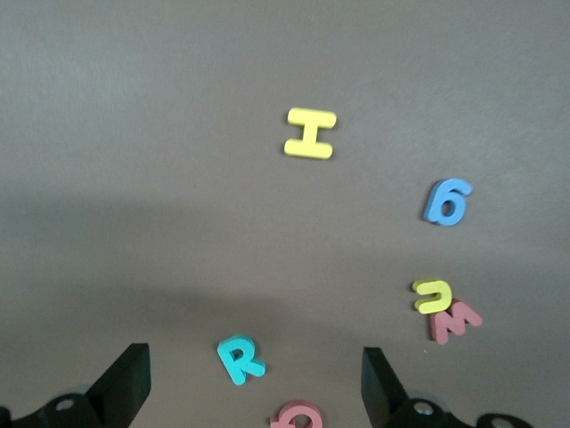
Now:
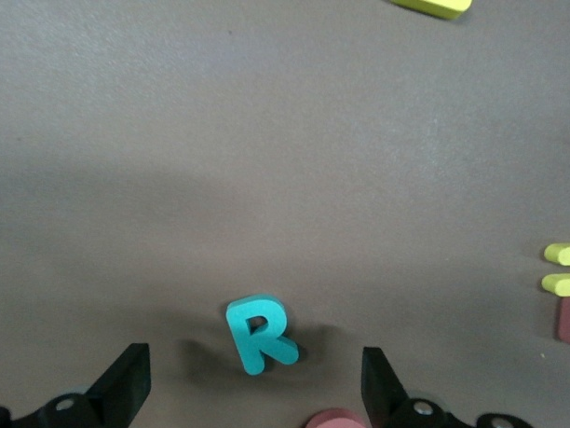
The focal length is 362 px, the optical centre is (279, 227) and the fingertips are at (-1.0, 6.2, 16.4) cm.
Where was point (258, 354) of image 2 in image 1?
[240, 372]
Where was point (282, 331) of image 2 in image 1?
[252, 356]
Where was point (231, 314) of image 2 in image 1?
[220, 349]
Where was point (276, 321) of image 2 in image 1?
[248, 351]
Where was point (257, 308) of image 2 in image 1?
[236, 344]
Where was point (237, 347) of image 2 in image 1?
[227, 369]
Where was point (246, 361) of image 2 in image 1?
[233, 377]
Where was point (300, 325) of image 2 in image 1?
[263, 350]
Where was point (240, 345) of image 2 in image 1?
[228, 367]
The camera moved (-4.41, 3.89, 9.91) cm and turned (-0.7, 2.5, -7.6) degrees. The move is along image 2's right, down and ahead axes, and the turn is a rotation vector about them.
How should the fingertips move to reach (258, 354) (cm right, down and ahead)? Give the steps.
In image 1: (240, 372)
Lens distortion: small
Corrected for the turn = (240, 372) rotated by (0.7, -2.5, 7.6) degrees = (206, 360)
Disparity in x = 206 − 258 = -52 px
Pixels from centre = 206 − 279 = -73 px
Depth = (focal length × move right − pixels from centre × move ahead) / disparity = (362 × (-4.41) − (-73) × 9.91) / (-52) = (-1596.42 − (-723.43)) / (-52) = -872.99 / (-52) = 16.8 cm
Right of the camera = (x − centre x) × depth / focal length = (258 − 279) × 16.8 / 362 = -1.0 cm
Down from the camera = (y − centre y) × depth / focal length = (354 − 227) × 16.8 / 362 = 5.9 cm
Offset = (right, down, depth) − fingertips = (-1.0, 5.9, 16.8) − (-1.0, 6.2, 16.4) = (0.0, -0.3, 0.4) cm
Between the fingers? yes
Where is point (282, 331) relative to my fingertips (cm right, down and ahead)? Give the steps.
In image 1: (252, 356)
Lens distortion: small
Corrected for the turn = (252, 356) rotated by (0.7, -2.5, 7.6) degrees = (220, 346)
Disparity in x = 220 − 282 = -62 px
Pixels from centre = 220 − 279 = -59 px
Depth = (focal length × move right − pixels from centre × move ahead) / disparity = (362 × (-4.41) − (-59) × 9.91) / (-62) = (-1596.42 − (-584.69)) / (-62) = -1011.73 / (-62) = 16.3 cm
Right of the camera = (x − centre x) × depth / focal length = (282 − 279) × 16.3 / 362 = 0.1 cm
Down from the camera = (y − centre y) × depth / focal length = (331 − 227) × 16.3 / 362 = 4.7 cm
Offset = (right, down, depth) − fingertips = (0.1, 4.7, 16.3) − (-1.0, 6.2, 16.4) = (1.1, -1.5, -0.1) cm
Between the fingers? maybe
